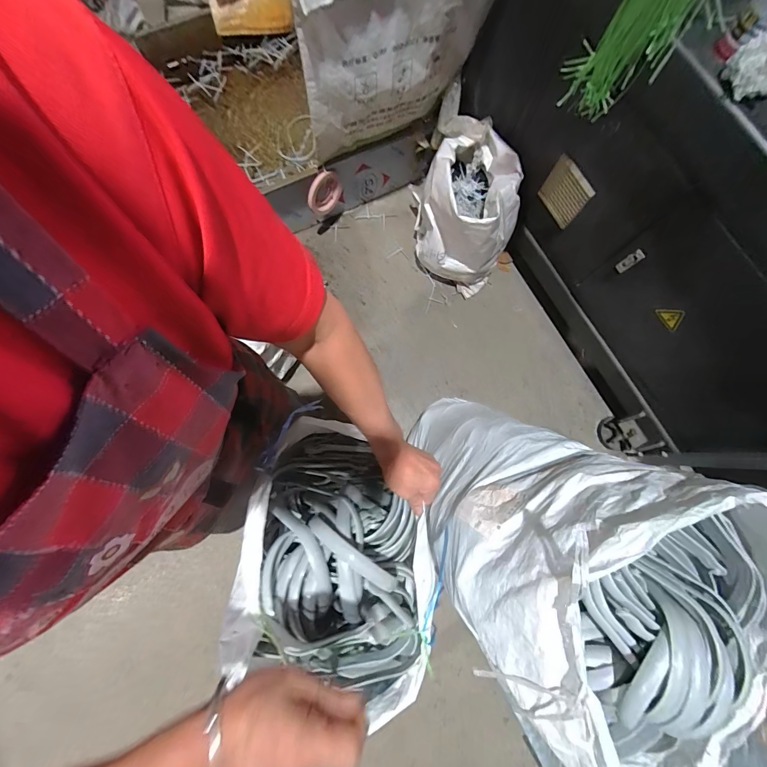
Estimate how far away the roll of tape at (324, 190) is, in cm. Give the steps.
Edge pixels: (324, 169), (324, 216)
Real span ≈ 17.0 cm
Span in the image = 216 - 169 = 47 px
Focal length ≈ 340 px
Depth = focal length × real span / span in the image = 340 × 17.0 / 47 = 123.0 cm
